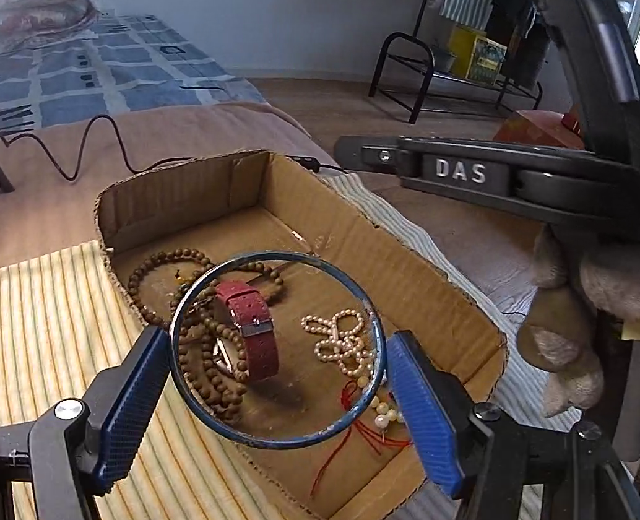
The camera is separated from the spot at <121, 461> by 6.8 cm.
Of the spot at <188, 449> and the spot at <114, 499>, the one farther from the camera is the spot at <188, 449>.
Taking depth into account, the spot at <188, 449> and the spot at <121, 461> are 13.8 cm apart.
In the real scene, the spot at <286, 504> and the spot at <52, 23> are separated by 110.9 cm, point to point.
In camera coordinates, the spot at <289, 109> has a depth of 144.3 cm.
Along the camera's viewing axis, the spot at <52, 23> is 66.3 cm out.
